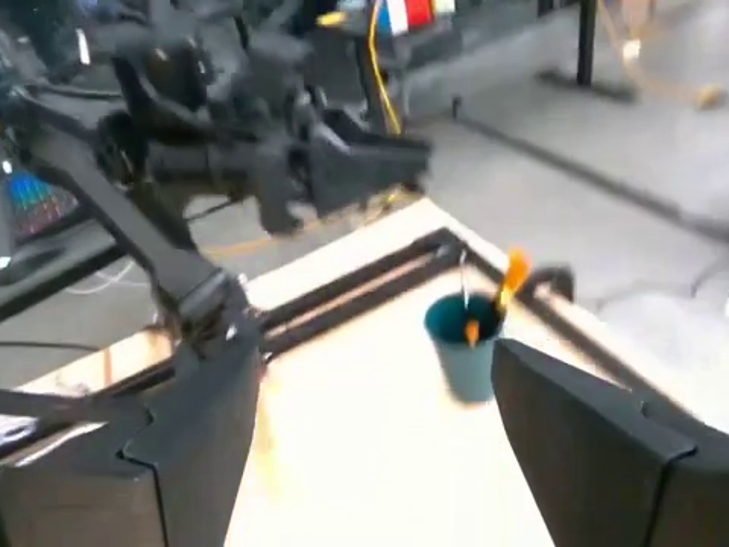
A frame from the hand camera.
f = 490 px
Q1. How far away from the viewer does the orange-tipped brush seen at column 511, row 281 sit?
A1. That's 46.2 centimetres.

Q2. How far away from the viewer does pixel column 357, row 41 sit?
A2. That's 227.5 centimetres.

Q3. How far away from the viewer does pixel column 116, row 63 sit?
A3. That's 30.7 centimetres.

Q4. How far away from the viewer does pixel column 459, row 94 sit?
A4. That's 350.2 centimetres.

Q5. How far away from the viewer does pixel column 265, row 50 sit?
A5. That's 31.8 centimetres.

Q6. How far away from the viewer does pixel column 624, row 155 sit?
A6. That's 245.7 centimetres.

